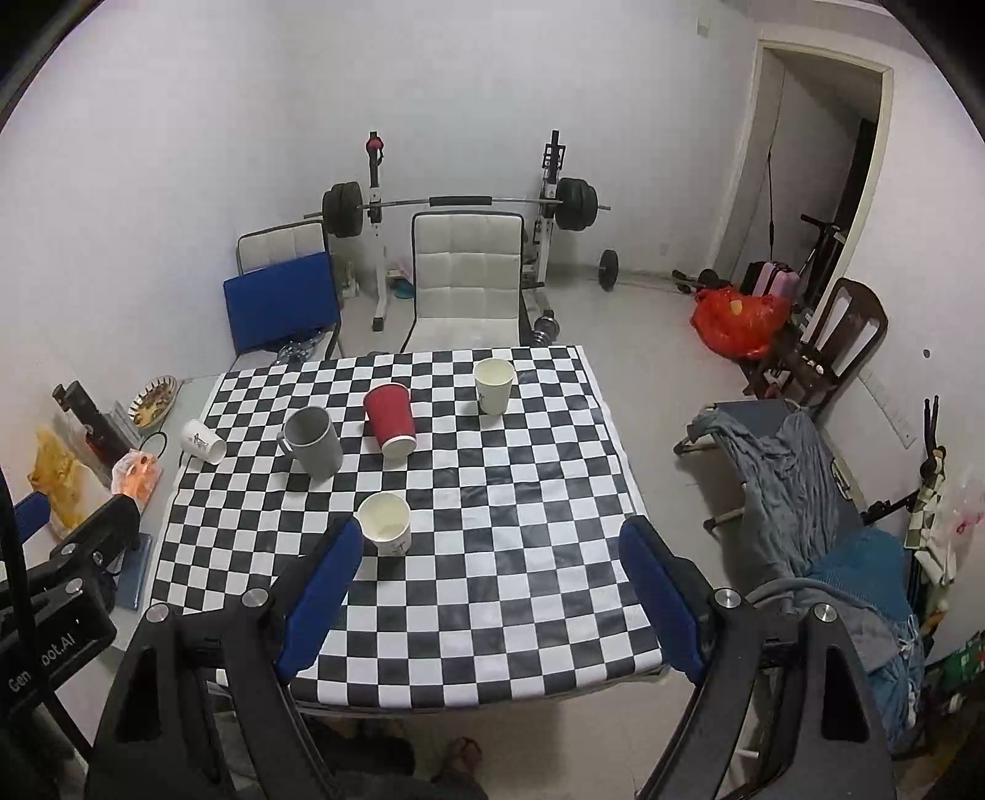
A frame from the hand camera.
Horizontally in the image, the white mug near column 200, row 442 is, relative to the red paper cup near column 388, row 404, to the left.
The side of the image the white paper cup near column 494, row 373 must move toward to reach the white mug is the left.
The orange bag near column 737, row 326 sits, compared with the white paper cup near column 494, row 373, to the right in the photo.
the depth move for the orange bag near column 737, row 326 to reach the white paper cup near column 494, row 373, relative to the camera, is closer
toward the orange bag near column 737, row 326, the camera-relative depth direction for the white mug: farther
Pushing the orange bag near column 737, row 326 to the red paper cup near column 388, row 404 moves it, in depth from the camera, closer
